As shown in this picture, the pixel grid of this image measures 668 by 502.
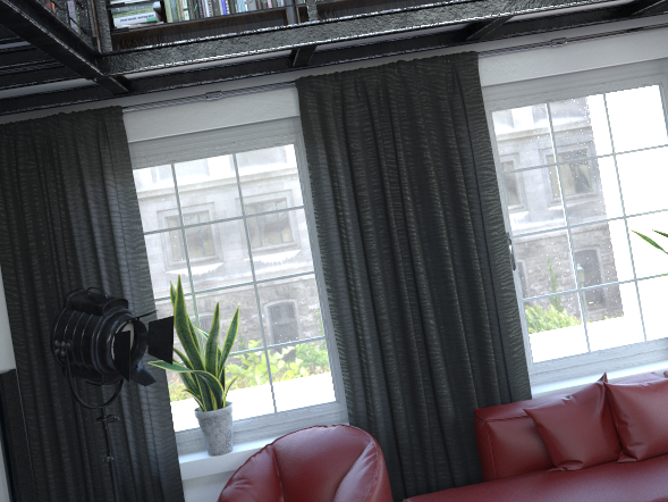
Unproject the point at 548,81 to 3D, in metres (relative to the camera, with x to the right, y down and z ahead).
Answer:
(1.15, -0.91, 5.29)

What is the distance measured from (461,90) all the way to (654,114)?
1.15 m

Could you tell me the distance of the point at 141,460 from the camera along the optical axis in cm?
497

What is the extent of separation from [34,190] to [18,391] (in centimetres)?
95

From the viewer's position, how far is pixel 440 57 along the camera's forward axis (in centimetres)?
501

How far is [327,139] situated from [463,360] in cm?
130

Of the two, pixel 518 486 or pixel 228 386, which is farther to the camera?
pixel 228 386

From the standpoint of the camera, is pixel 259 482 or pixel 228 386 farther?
pixel 228 386

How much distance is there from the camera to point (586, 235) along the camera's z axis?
17.7ft

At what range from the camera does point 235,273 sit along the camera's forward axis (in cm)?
524

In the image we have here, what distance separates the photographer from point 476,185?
5.08m

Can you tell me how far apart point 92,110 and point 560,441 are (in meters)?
2.71

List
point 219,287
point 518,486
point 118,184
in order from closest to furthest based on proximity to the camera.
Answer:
point 518,486 < point 118,184 < point 219,287

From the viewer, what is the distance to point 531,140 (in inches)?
209

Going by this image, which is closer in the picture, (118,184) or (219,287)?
(118,184)

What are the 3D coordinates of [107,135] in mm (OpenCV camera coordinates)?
(-1106, -562, 4904)

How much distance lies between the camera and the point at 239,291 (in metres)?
5.25

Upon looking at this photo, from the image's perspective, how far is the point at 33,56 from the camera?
3525 mm

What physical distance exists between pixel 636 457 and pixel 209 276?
88.4 inches

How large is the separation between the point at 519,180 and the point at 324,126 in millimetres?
1124

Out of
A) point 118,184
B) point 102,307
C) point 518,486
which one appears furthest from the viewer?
point 118,184

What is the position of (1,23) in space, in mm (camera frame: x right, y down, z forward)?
(-886, -605, 2656)

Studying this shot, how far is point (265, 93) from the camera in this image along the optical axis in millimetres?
5047
